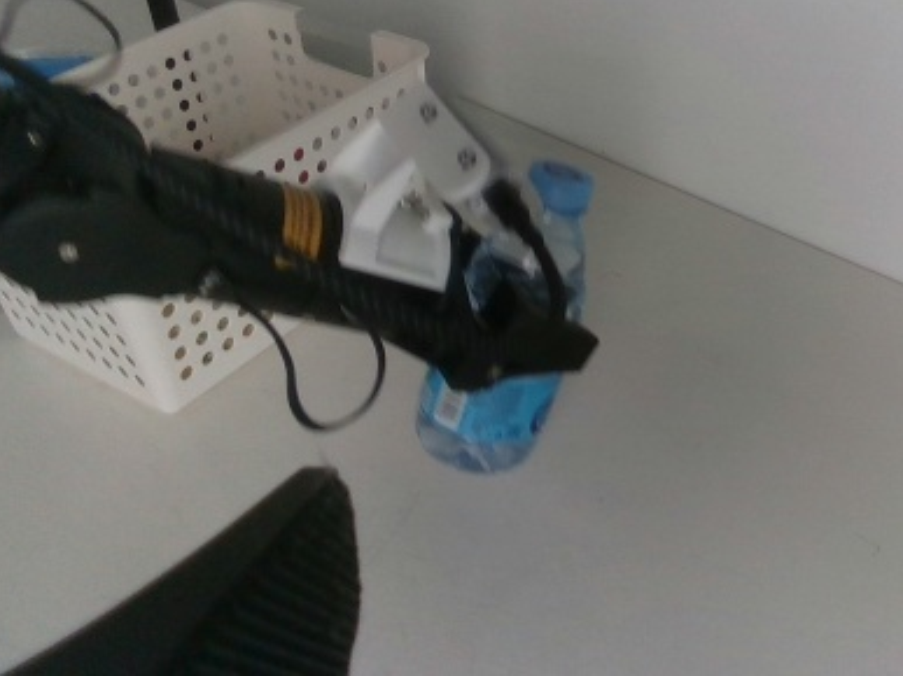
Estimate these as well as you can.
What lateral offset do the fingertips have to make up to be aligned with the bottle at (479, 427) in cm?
6.6 cm left.
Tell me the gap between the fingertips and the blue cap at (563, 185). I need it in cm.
37.3 cm.
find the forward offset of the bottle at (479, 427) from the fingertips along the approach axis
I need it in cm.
33.9 cm.
